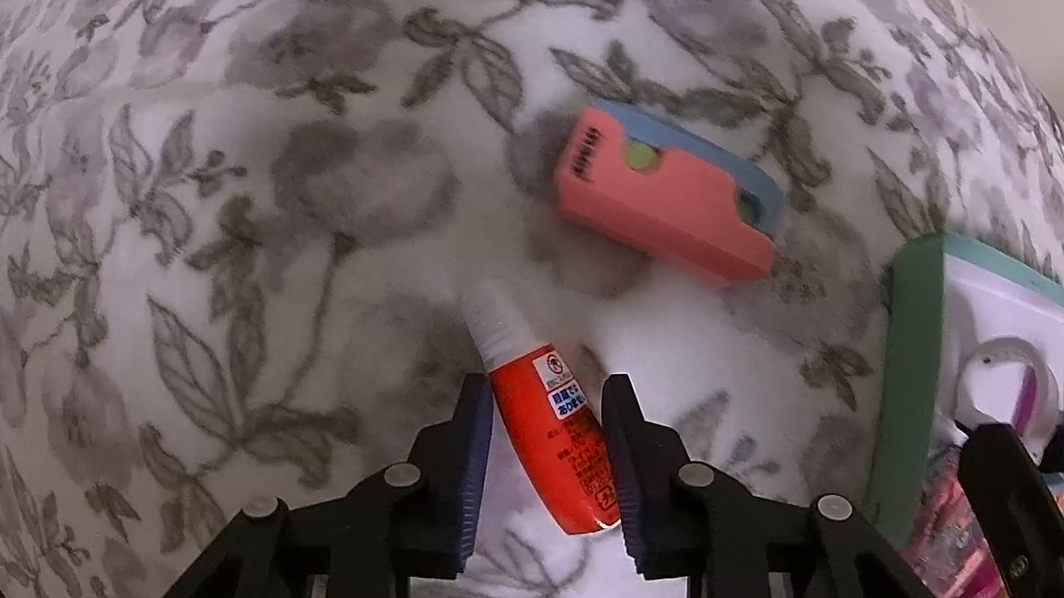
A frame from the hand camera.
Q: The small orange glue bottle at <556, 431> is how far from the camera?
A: 0.113m
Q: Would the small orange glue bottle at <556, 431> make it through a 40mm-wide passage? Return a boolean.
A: true
